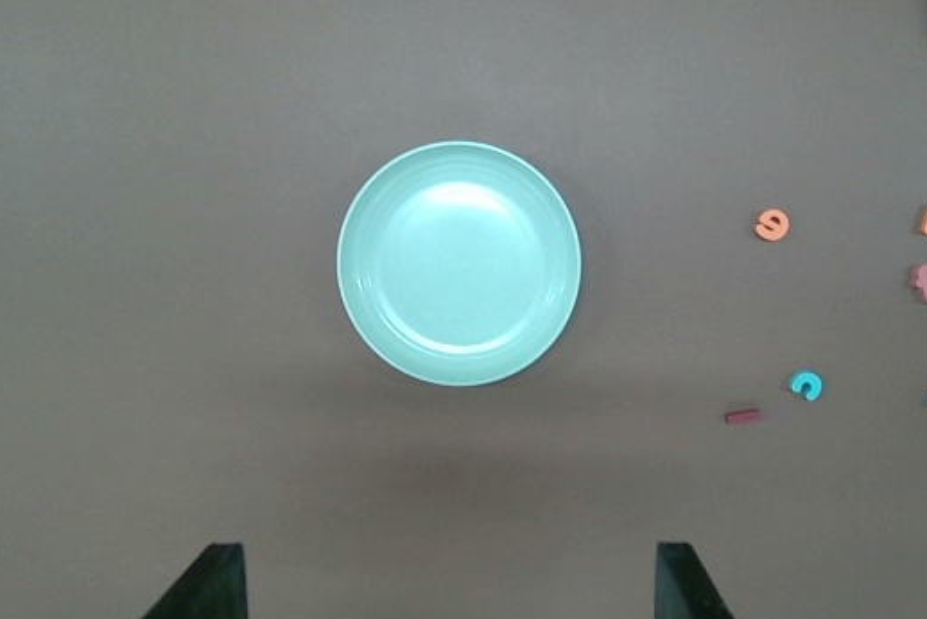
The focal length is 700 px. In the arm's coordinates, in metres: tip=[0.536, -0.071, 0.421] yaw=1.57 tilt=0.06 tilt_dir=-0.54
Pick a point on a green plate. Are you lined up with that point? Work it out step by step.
Green plate: at (458, 255)
Going straight down, the gripper lands at: (500, 300)
Error right in the image ≈ -0.034 m
Error up in the image ≈ 0.038 m
Image right, in the arm's axes = (cos(yaw), sin(yaw)) = (cos(1.57), sin(1.57)) = (0.001, 1.000)
Image up, in the arm's axes = (-sin(yaw), cos(yaw)) = (-1.000, 0.001)
Move = error right × image right + error up × image up = -0.034 × (0.001, 1.000) + 0.038 × (-1.000, 0.001) = (-0.038, -0.034) m
New position = tip + move = (0.536, -0.071) + (-0.038, -0.034) = (0.498, -0.105) m
Length of the move = √((-0.038)² + (-0.034)²) = 0.051 m
Lined up (within 0.02 m)? 0.051 ≥ 0.02, so no
